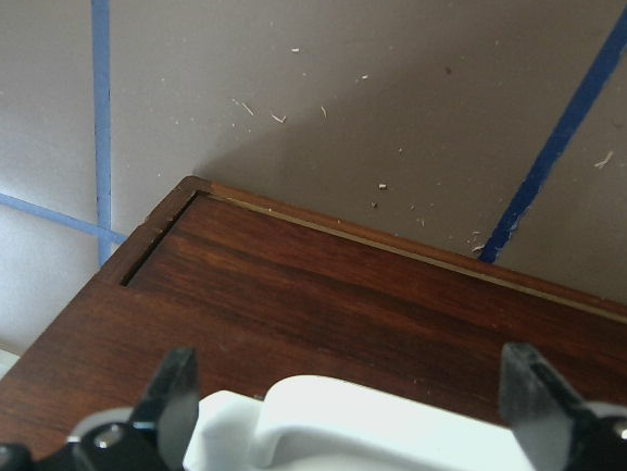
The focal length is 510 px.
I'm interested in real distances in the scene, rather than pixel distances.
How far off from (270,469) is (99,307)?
10.2 centimetres

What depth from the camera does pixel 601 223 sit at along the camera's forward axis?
0.867ft

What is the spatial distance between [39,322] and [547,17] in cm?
43.5

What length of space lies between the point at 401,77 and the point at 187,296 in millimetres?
145

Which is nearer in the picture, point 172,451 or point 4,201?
point 172,451

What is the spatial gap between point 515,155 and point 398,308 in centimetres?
9.7

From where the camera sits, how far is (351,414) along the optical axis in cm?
16.3

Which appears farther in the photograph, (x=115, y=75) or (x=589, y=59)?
(x=115, y=75)

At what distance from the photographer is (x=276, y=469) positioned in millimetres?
169

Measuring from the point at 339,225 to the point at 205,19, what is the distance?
130 millimetres

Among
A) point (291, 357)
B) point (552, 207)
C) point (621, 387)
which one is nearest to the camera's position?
point (291, 357)

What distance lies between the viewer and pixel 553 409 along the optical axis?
0.359 ft

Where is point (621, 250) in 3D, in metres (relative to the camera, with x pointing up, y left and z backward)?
(-0.008, -0.164, -0.270)

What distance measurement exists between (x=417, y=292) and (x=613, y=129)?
12.0 centimetres

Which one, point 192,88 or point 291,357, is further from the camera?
point 192,88

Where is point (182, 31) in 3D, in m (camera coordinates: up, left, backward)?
(0.104, 0.067, -0.257)

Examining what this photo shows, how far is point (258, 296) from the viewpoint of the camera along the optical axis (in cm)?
24.0

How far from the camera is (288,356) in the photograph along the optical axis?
0.217 m

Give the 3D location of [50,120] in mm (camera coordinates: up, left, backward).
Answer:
(70, 161, -308)

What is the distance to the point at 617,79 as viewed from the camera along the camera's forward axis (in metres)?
0.223

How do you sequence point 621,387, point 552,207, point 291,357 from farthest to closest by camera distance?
1. point 552,207
2. point 621,387
3. point 291,357

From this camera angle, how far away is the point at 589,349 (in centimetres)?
25.5

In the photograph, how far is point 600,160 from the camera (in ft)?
0.805
